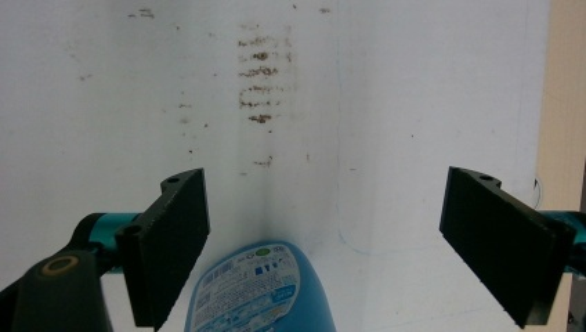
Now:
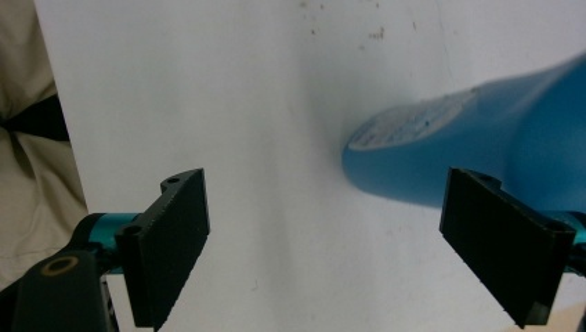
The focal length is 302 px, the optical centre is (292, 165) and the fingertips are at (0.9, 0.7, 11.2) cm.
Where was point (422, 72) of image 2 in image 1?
[307, 206]
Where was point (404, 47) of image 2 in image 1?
[292, 179]
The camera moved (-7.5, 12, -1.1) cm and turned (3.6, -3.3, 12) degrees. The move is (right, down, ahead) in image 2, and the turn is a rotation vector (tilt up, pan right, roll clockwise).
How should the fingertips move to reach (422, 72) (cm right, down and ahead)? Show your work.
Match in image 1: (307, 206)
Lens distortion: small
With the camera's turn undone = (307, 206) rotated by (-3.6, 3.3, -12) degrees = (335, 220)
Shift in y = 220 - 72 = 148 px
Pixels from centre = 220 - 165 = 55 px
Depth = (focal length * move down - pixels from centre * move ahead) / shift = (302 * 12 - 55 * (-1.1)) / 148 = (3624 - (-60.5)) / 148 = 3684.5 / 148 = 24.9 cm
Right of the camera = (x - centre x) * depth / focal length = (422 - 292) * 24.9 / 302 = 10.7 cm
Down from the camera = (y - centre y) * depth / focal length = (72 - 165) * 24.9 / 302 = -7.7 cm
From the fingertips = (right, down, depth) - fingertips = (10.7, -7.7, 24.9) - (0.9, 0.7, 11.2) = (9.8, -8.4, 13.7) cm
Would the fingertips close on that exact spot? no
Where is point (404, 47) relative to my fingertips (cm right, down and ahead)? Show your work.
Match in image 1: (292, 179)
Lens distortion: small
With the camera's turn undone = (292, 179) rotated by (-3.6, 3.3, -12) degrees = (314, 196)
Shift in y = 196 - 47 = 149 px
Pixels from centre = 196 - 165 = 31 px
Depth = (focal length * move down - pixels from centre * move ahead) / shift = (302 * 12 - 31 * (-1.1)) / 149 = (3624 - (-34.1)) / 149 = 3658.1 / 149 = 24.6 cm
Right of the camera = (x - centre x) * depth / focal length = (404 - 292) * 24.6 / 302 = 9.1 cm
Down from the camera = (y - centre y) * depth / focal length = (47 - 165) * 24.6 / 302 = -9.6 cm
From the fingertips = (right, down, depth) - fingertips = (9.1, -9.6, 24.6) - (0.9, 0.7, 11.2) = (8.2, -10.3, 13.4) cm
Would the fingertips close on that exact spot? no
